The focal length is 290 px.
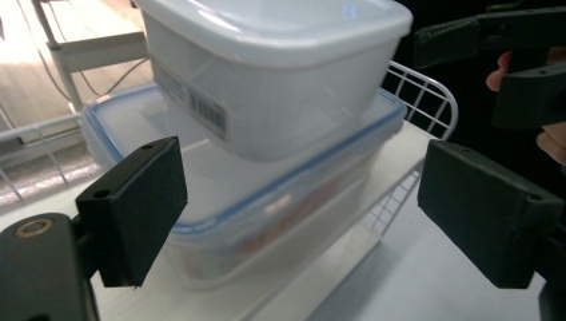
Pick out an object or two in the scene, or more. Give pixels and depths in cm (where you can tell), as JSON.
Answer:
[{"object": "barcode sticker", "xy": [206, 113]}, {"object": "white tub", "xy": [267, 74]}, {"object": "blue-edged lid", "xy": [267, 194], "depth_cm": 14.2}]

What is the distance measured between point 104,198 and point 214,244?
0.077 meters

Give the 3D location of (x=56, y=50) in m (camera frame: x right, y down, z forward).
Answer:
(-0.982, -0.479, 1.246)

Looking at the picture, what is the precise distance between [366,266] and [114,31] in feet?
8.000

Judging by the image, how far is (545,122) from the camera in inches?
4.71

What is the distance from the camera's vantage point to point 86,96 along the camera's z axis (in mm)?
1639

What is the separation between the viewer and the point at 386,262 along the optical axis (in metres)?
0.421

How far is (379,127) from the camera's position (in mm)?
194

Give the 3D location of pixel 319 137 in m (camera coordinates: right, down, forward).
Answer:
(0.022, -0.014, 0.172)

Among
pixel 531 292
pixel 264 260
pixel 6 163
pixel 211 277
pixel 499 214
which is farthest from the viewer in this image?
pixel 6 163

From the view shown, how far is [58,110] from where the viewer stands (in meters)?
1.549

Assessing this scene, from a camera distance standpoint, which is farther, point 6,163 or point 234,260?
point 6,163

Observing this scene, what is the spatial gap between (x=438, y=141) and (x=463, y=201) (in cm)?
2.1

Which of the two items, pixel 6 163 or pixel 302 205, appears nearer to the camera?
pixel 302 205

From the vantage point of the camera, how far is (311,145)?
0.171 metres

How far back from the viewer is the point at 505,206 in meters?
0.069

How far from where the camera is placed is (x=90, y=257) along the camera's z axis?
0.065 m

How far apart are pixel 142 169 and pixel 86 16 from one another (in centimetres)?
283.9
